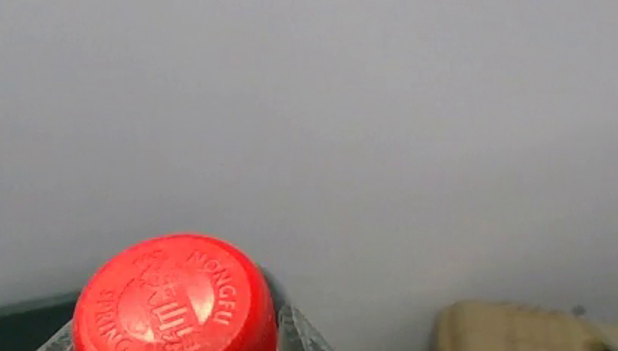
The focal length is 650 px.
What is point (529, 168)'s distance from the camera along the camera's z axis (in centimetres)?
69.5

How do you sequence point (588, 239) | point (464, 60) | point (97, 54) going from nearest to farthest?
point (97, 54)
point (464, 60)
point (588, 239)

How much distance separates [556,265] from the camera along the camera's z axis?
800 mm

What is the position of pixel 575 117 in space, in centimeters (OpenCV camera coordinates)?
(26.3, -5.6, 68.8)

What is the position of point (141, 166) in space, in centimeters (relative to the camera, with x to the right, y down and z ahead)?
(-13.3, -0.7, 49.9)

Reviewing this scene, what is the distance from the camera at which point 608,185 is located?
0.77 meters

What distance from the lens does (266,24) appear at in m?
0.49

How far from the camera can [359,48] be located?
0.54 meters

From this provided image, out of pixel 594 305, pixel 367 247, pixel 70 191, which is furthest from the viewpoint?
pixel 594 305

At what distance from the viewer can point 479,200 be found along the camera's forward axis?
0.69 meters

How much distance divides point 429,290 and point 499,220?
0.10m

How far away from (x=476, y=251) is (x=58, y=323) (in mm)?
453

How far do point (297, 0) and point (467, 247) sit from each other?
35.0cm

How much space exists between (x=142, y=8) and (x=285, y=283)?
0.977 ft

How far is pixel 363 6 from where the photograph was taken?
0.53 metres

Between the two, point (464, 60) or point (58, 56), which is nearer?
point (58, 56)

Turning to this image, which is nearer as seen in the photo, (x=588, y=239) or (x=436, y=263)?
(x=436, y=263)

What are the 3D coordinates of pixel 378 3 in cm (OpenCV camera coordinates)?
(5.2, -13.2, 52.9)

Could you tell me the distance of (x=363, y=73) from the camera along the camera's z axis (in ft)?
1.82

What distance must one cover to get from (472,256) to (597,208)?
0.17m

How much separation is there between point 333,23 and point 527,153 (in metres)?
0.28

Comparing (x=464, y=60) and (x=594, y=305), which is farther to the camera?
(x=594, y=305)

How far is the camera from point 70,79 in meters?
0.44
